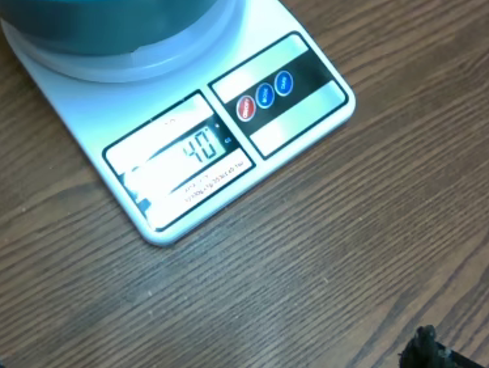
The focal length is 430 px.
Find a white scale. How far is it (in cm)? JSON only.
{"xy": [191, 113], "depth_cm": 24.3}
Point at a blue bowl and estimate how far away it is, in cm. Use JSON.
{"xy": [92, 24], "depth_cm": 18.3}
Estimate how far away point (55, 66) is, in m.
0.237
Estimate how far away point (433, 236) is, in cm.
24.9
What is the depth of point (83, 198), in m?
0.247
